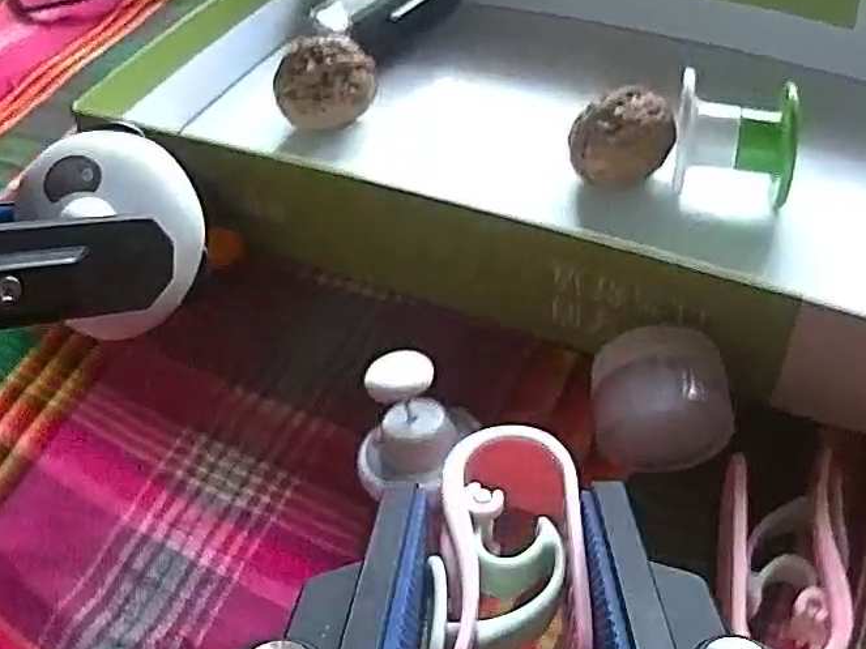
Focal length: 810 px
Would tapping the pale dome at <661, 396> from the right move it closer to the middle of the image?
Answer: yes
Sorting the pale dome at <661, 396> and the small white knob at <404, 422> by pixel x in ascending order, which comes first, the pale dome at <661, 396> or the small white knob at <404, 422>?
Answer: the small white knob
